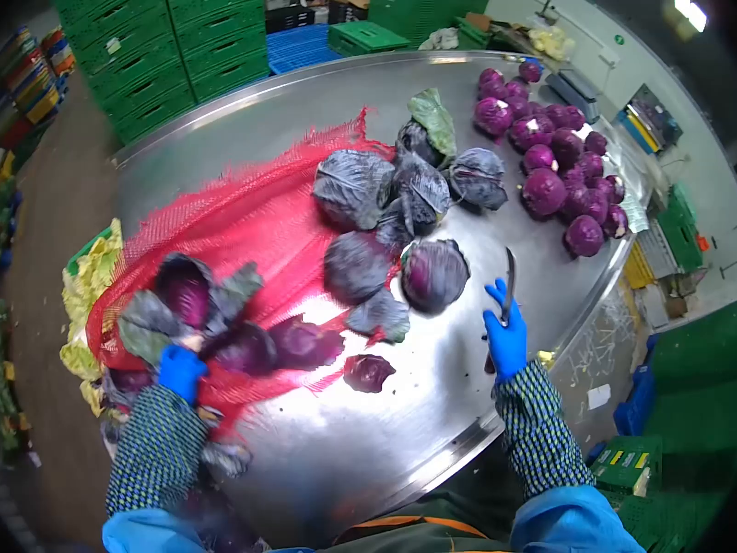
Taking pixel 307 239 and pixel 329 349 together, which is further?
pixel 307 239

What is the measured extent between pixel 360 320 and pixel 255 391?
0.222m

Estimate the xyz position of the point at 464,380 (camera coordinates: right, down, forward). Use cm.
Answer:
(19.2, 20.7, 51.4)

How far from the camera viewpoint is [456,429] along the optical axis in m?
0.482

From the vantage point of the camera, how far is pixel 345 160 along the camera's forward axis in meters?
0.461

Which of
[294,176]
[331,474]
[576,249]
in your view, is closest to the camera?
[331,474]

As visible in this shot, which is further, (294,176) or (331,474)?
(294,176)

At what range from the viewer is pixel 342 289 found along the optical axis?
46.0cm

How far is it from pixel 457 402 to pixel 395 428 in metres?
0.134

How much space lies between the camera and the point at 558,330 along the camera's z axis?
22.99 inches

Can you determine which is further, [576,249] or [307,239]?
[576,249]

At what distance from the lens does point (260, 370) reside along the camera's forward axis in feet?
1.419

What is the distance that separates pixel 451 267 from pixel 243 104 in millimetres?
763

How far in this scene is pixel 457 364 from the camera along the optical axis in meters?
0.523

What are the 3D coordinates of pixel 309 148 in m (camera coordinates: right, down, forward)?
(-0.138, -0.305, 0.616)

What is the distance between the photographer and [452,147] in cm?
55.5

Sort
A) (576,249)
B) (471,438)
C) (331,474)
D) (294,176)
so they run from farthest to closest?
(576,249) > (294,176) > (471,438) > (331,474)

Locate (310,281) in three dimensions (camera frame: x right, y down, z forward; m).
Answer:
(-0.107, 0.009, 0.515)

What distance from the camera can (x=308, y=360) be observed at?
44.5 centimetres

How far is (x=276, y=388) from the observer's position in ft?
1.403

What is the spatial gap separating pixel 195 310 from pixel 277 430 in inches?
10.60

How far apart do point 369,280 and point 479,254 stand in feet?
1.013

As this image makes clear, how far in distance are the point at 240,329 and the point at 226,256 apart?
0.168 m
